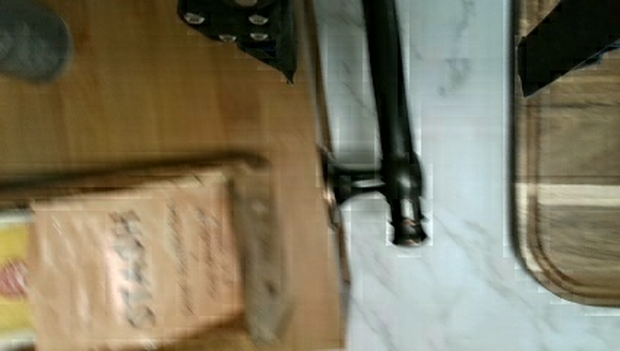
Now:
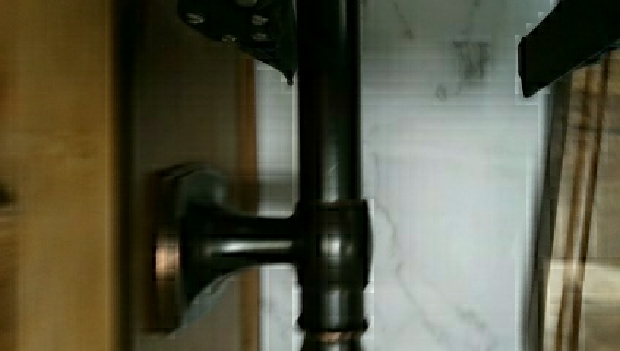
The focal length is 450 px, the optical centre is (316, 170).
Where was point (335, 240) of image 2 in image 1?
[405, 174]
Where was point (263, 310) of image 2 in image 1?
[347, 239]
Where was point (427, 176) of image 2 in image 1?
[439, 143]
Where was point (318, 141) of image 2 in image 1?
[390, 125]
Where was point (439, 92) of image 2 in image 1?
[440, 91]
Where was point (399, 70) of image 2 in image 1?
[415, 80]
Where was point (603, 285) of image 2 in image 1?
[550, 195]
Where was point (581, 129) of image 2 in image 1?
[527, 106]
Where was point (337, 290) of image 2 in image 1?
[408, 199]
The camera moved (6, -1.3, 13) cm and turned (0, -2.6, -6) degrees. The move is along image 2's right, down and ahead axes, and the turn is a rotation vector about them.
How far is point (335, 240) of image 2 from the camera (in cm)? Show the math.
Same point in image 1: (405, 174)
Lens distortion: small
With the camera's turn undone = (405, 174) rotated by (0, 2.6, 6) degrees = (425, 184)
Shift in x = 425 - 335 = 90 px
Pixels from centre = 425 - 316 = 109 px
Depth = (focal length · move right - pixels from centre · move ahead) / shift = (450 · 6 - 109 · 13) / 90 = (2700 - 1417) / 90 = 1283 / 90 = 14.3 cm
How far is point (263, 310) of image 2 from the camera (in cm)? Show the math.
Same point in image 1: (347, 239)
Lens distortion: small
With the camera's turn undone = (347, 239) rotated by (0, 2.6, 6) degrees = (360, 243)
Shift in x = 360 - 263 = 97 px
Pixels from centre = 360 - 316 = 44 px
Depth = (focal length · move right - pixels from centre · move ahead) / shift = (450 · 6 - 44 · 13) / 97 = (2700 - 572) / 97 = 2128 / 97 = 21.9 cm
